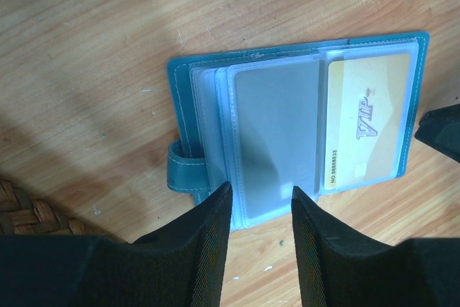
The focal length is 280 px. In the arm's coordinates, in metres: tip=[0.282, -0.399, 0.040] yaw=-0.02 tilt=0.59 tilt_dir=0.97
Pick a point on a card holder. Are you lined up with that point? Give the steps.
Card holder: at (295, 112)
Going straight down, the gripper lands at: (256, 185)
Error right in the picture ≈ 0.022 m
Error up in the picture ≈ 0.039 m
Picture right, in the arm's axes = (cos(yaw), sin(yaw)) = (cos(-0.02), sin(-0.02)) = (1.000, -0.020)
Picture up, in the arm's axes = (-sin(yaw), cos(yaw)) = (0.020, 1.000)
Move = error right * picture right + error up * picture up = 0.022 * (1.000, -0.020) + 0.039 * (0.020, 1.000) = (0.023, 0.039) m
Target = tip + move = (0.282, -0.399) + (0.023, 0.039) = (0.305, -0.360) m
Distance to move = sqrt(0.023^2 + 0.039^2) = 0.045 m
Lined up (within 0.02 m)? 0.045 >= 0.02, so no
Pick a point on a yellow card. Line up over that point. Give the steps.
Yellow card: at (368, 79)
Going straight down, the gripper lands at: (256, 185)
Error right in the picture ≈ 0.072 m
Error up in the picture ≈ 0.054 m
Picture right, in the arm's axes = (cos(yaw), sin(yaw)) = (cos(-0.02), sin(-0.02)) = (1.000, -0.020)
Picture up, in the arm's axes = (-sin(yaw), cos(yaw)) = (0.020, 1.000)
Move = error right * picture right + error up * picture up = 0.072 * (1.000, -0.020) + 0.054 * (0.020, 1.000) = (0.073, 0.053) m
Target = tip + move = (0.282, -0.399) + (0.073, 0.053) = (0.355, -0.346) m
Distance to move = sqrt(0.073^2 + 0.053^2) = 0.090 m
Already lined up (within 0.02 m)? 0.090 >= 0.02, so no
